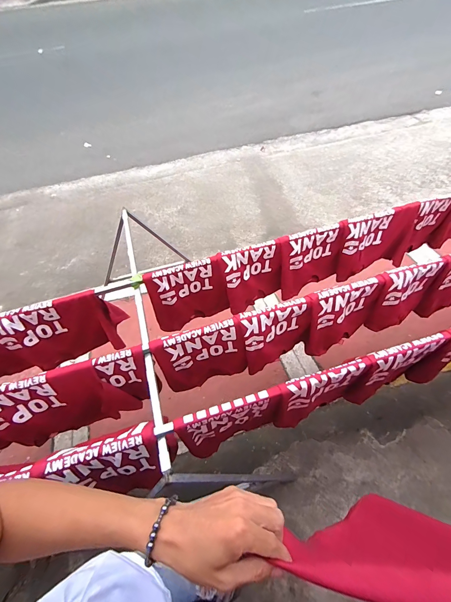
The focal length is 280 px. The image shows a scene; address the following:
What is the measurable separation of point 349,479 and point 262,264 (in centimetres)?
98.8

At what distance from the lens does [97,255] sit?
2.15 metres

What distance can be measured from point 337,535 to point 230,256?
0.89 metres

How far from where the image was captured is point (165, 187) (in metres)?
2.71

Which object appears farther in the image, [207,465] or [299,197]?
[299,197]

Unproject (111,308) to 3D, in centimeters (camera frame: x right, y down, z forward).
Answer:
(-46.3, 3.0, 114.5)

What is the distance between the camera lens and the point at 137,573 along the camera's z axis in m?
0.46

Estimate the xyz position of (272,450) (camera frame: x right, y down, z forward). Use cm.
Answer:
(20.9, 66.8, 126.5)

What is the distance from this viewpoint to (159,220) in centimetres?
241.0

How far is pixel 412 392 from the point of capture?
139.1 centimetres

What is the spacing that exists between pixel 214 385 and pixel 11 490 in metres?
1.21

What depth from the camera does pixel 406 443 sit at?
126.6cm

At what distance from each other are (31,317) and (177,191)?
6.519ft

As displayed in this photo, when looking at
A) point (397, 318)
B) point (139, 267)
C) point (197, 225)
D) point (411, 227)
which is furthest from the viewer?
point (197, 225)

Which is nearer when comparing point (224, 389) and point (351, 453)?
point (351, 453)

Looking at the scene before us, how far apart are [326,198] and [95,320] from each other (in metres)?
2.14

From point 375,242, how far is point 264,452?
1093 millimetres

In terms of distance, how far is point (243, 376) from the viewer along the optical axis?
1529 millimetres

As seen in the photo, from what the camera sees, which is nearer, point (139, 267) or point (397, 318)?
point (397, 318)

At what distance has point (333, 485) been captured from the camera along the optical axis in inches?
46.88

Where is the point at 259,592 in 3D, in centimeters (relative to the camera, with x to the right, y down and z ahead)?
(12.3, 105.0, 101.6)

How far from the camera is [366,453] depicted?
4.049 ft

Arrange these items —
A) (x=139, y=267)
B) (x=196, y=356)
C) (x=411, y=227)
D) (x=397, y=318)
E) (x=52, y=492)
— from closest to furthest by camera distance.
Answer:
1. (x=52, y=492)
2. (x=196, y=356)
3. (x=397, y=318)
4. (x=411, y=227)
5. (x=139, y=267)
